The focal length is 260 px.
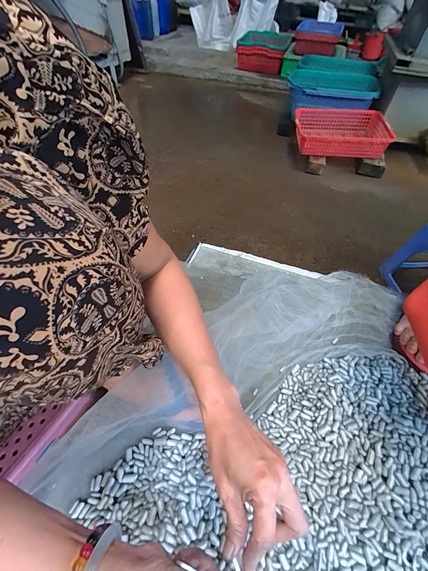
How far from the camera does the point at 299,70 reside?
1.654 m

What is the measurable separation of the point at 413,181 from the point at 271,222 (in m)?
0.745

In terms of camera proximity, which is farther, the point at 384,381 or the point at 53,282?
the point at 384,381

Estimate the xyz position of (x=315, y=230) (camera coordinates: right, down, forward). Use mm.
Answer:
(389, -210, 1011)

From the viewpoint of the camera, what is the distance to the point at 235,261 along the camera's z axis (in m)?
0.684

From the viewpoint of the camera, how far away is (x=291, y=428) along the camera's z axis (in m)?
0.432

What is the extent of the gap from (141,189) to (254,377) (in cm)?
40.0

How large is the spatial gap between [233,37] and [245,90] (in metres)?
0.435

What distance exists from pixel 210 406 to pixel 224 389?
2.5 centimetres

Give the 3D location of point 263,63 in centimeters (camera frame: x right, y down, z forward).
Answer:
(37.2, -167.2, 198.5)

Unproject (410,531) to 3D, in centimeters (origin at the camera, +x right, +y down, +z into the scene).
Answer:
(26.0, 32.7, 34.9)

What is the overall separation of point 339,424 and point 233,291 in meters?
0.327

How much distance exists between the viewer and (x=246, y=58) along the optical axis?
1956 millimetres

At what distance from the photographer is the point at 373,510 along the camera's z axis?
1.203ft

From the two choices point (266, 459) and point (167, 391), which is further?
point (167, 391)

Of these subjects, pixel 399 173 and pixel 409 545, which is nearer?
pixel 409 545

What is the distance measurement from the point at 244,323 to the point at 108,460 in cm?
30.9

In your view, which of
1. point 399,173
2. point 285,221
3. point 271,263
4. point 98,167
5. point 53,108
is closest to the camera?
point 53,108

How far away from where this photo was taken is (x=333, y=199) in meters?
1.191

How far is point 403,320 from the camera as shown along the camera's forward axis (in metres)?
0.526

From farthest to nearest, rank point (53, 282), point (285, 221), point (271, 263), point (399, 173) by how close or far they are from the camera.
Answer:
point (399, 173)
point (285, 221)
point (271, 263)
point (53, 282)

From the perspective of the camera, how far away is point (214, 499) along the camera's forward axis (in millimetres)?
359

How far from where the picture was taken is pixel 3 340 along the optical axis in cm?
11.0
